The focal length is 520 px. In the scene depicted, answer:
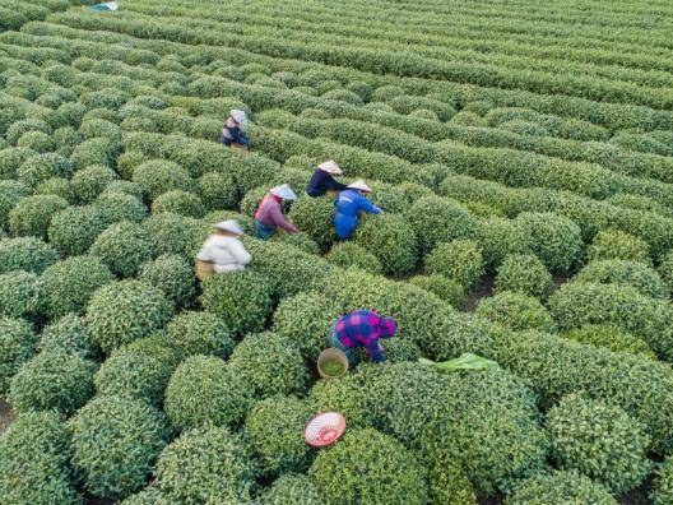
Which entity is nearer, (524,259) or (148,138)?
(524,259)

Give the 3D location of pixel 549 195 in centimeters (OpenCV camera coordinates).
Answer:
(415, -111, 1032)

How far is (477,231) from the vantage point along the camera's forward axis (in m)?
9.48

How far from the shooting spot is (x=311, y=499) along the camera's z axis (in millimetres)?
5534

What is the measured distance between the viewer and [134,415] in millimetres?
6268

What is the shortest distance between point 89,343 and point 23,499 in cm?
241

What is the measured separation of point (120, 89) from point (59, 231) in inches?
293

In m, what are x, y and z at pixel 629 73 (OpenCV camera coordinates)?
(8.79, -5.39, 16.01)

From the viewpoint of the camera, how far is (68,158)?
12.0 metres

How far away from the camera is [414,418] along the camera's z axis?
6.24m

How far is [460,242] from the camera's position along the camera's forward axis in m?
9.18

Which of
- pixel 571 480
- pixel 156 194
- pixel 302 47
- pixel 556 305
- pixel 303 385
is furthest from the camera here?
pixel 302 47

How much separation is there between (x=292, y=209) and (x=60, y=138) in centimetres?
675

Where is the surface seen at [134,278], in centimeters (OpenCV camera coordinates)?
(-347, 45, 886)

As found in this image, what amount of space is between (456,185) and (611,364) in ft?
16.7

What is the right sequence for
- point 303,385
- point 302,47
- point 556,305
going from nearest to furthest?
point 303,385 < point 556,305 < point 302,47

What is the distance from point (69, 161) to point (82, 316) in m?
5.13

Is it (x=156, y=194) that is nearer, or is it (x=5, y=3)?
(x=156, y=194)

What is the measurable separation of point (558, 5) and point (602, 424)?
75.4 ft

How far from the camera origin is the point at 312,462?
19.9 feet

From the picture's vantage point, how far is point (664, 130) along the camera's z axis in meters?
13.3

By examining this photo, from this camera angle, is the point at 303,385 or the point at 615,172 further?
the point at 615,172

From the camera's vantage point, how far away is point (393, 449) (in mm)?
5867
